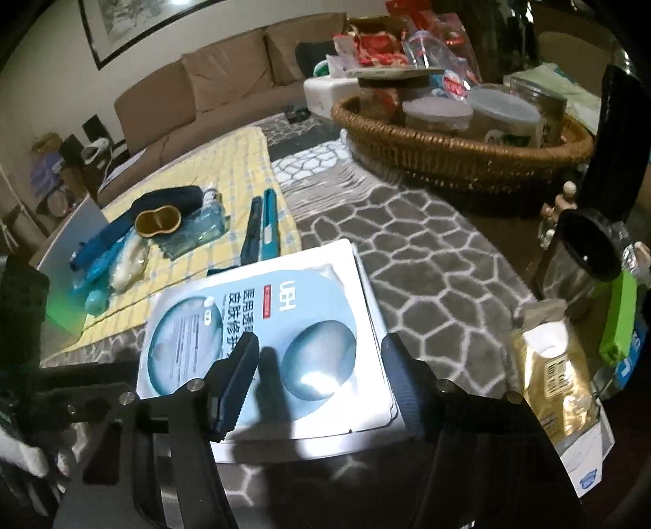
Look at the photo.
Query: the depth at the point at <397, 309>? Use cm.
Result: 16.4 cm
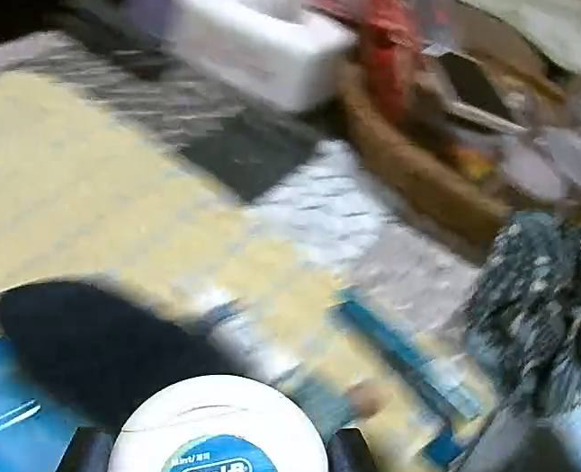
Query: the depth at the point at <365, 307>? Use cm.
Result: 40.7 cm
